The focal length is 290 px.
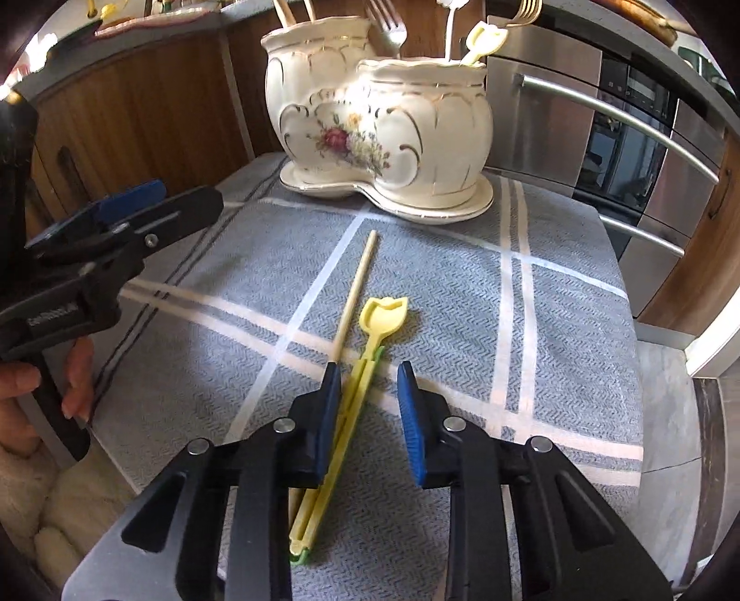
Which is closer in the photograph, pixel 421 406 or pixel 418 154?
pixel 421 406

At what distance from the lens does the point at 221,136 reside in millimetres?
437

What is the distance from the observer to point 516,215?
0.657ft

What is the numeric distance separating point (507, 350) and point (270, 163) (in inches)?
12.65

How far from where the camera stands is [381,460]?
0.345 ft

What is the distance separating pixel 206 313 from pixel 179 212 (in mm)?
90

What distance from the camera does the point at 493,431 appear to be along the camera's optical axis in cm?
10.7

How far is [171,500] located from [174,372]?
0.363 feet

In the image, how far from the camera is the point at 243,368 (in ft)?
0.45

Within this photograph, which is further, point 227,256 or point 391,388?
point 227,256

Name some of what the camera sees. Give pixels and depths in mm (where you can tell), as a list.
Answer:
- yellow tulip-shaped plastic utensil (366,356): 134 mm
- grey checked cloth (463,296): 158 mm
- single chopstick (354,296): 163 mm
- steel oven (625,153)

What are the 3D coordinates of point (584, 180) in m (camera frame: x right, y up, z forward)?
(0.406, 0.230, 0.379)

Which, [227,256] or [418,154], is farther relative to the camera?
[227,256]

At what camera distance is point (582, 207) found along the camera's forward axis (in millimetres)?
214

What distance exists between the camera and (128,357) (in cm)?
14.4

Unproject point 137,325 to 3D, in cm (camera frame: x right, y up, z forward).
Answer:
(-17.2, -1.7, 16.2)

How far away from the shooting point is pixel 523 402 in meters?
0.11

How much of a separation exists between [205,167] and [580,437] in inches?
23.86
